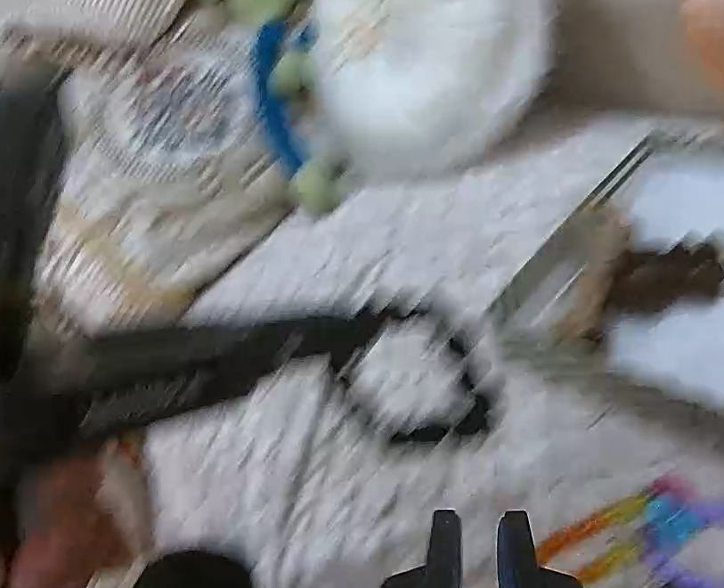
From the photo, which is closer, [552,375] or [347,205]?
[552,375]

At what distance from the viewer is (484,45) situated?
48.8 cm

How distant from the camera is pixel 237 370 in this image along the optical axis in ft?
0.424

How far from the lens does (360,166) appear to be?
68.6 cm

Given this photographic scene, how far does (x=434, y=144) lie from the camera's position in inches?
22.36

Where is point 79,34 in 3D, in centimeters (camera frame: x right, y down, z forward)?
(-46.5, -42.7, 72.9)

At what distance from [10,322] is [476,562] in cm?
22.2

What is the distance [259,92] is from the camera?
747mm

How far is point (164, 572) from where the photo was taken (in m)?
0.330

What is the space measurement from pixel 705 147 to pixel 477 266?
206 mm

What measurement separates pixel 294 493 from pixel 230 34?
73.7cm

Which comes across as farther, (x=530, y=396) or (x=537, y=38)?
(x=537, y=38)

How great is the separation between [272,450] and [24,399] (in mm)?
300

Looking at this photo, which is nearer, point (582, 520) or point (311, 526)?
point (582, 520)

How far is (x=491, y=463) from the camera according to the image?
278 millimetres

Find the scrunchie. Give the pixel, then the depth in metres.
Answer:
(419,380), 0.362 metres

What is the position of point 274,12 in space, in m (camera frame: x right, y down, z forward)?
(-0.153, -0.445, 0.780)

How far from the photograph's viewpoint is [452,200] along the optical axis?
0.540 meters
